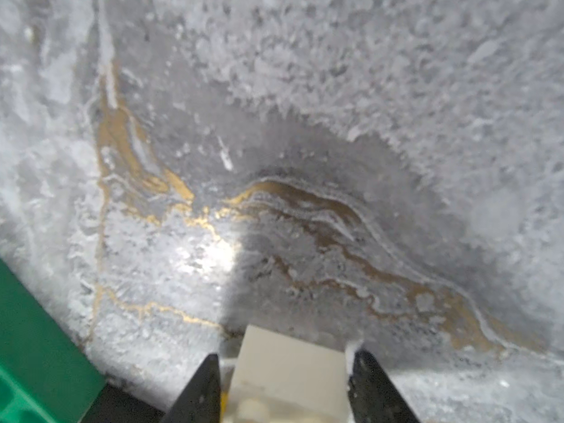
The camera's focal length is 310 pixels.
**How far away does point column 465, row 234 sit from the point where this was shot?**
7.2 cm

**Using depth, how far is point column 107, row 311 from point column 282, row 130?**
7.9 cm

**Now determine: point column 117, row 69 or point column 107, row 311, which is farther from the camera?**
point column 107, row 311

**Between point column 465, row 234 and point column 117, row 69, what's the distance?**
8.8 cm

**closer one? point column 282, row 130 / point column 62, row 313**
point column 282, row 130

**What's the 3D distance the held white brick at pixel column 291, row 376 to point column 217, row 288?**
3.0 cm

